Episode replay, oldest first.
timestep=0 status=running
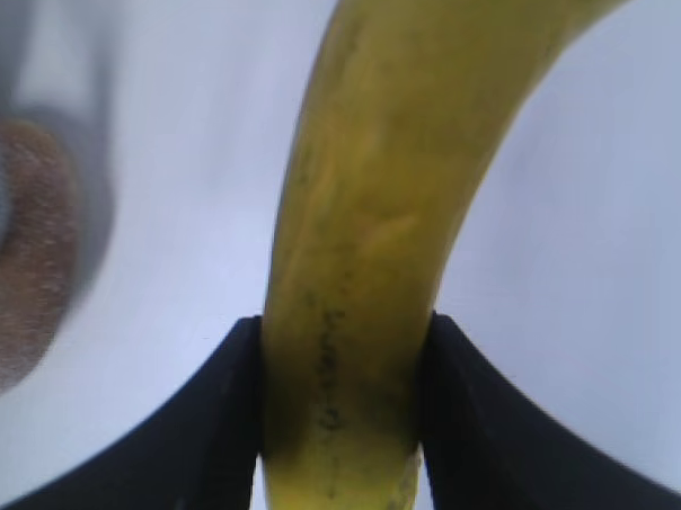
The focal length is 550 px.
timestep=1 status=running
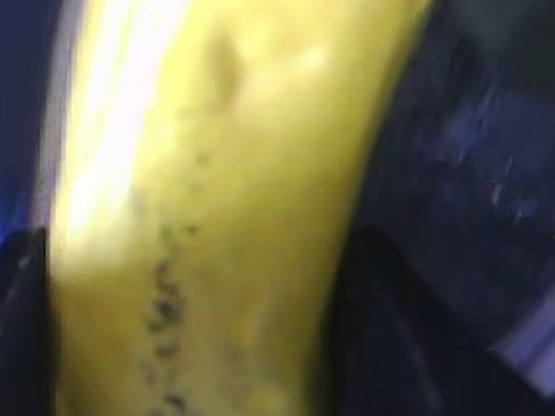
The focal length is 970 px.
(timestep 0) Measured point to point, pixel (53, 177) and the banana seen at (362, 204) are 184 mm apart.
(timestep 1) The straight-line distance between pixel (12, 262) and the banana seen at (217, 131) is 32 mm.
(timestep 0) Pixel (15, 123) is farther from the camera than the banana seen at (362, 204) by 168 mm.
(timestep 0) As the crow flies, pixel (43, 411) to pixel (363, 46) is 283 mm.
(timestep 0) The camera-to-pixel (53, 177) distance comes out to 225 mm.
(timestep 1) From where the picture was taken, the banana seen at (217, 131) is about 86 mm away.
